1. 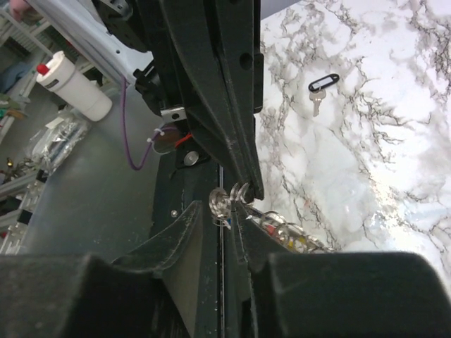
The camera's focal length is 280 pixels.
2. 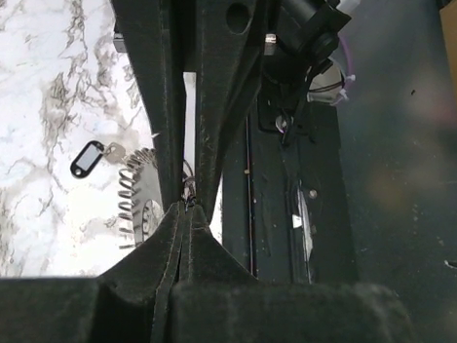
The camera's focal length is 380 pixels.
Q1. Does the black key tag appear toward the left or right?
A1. left

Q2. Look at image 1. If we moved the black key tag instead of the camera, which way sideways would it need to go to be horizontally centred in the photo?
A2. left

